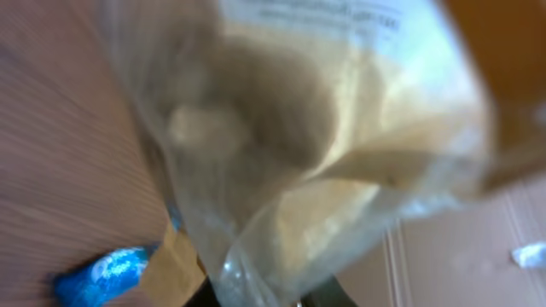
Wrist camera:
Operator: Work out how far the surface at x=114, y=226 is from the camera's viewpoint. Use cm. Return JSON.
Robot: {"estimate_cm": 35.1}
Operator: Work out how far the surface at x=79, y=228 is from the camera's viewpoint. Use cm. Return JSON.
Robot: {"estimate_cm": 29.9}
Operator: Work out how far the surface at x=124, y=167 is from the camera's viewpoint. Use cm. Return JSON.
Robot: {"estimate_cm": 37.6}
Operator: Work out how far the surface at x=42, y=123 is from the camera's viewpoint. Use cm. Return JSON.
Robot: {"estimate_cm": 26.6}
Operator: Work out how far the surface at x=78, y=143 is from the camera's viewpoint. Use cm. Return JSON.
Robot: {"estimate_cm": 30.5}
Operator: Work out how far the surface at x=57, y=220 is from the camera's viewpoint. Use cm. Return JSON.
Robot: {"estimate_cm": 27.4}
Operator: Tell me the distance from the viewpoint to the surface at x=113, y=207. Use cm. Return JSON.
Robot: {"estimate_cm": 35.1}
